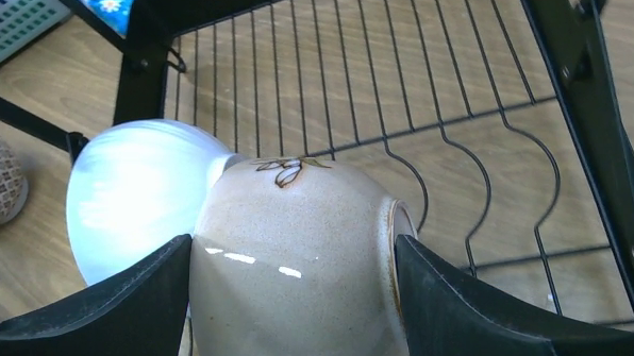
In 3D, how far are the fingertips from the beige bowl seen at 300,336? Reply in plain English. Right now, the beige bowl seen at 300,336 is 3.4 centimetres from the gripper tips.
Tell me if the tool tip is pointed at the dish rack seen at 380,57 with no more than 3 centimetres of miss. (yes/no) No
How much approach distance remains between the fingertips and the dish rack seen at 380,57? Reply in plain English. Only counting the approach direction, the dish rack seen at 380,57 is forward of the fingertip plane by 19.9 centimetres.
